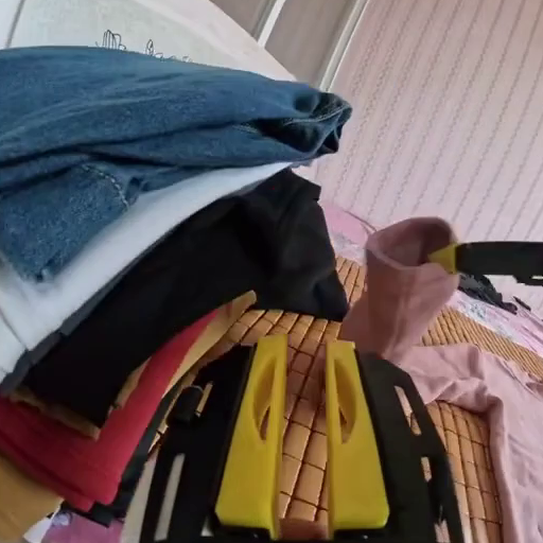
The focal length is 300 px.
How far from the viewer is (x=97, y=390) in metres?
0.146

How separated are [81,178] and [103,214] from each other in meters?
0.023

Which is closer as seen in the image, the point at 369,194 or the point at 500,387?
the point at 500,387

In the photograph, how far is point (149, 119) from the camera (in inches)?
5.90

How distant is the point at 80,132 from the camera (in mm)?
125

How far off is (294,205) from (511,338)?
3.672ft

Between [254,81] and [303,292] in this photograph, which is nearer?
[254,81]

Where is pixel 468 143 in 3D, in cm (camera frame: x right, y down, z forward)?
(138.4, -101.8, 183.2)

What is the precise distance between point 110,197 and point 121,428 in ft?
0.466

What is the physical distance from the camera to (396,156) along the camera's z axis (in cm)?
205.8

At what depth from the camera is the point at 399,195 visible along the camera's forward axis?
6.932 feet

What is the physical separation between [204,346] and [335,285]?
37.9cm

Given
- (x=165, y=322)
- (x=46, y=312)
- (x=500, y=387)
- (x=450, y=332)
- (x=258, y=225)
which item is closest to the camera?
(x=46, y=312)

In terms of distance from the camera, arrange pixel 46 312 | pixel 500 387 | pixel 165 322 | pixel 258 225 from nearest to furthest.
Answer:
pixel 46 312, pixel 165 322, pixel 258 225, pixel 500 387

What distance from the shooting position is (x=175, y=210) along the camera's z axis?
18.4 centimetres

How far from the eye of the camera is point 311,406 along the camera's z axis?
1.119ft

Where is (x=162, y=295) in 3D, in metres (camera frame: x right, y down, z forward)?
(-0.071, 0.013, 0.189)

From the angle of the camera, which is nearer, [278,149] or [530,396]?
[278,149]

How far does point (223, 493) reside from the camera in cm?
5.7

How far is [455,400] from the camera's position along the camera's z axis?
1.341 ft

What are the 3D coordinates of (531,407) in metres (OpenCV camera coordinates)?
(0.584, 0.277, 0.453)

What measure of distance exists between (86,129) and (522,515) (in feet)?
1.832
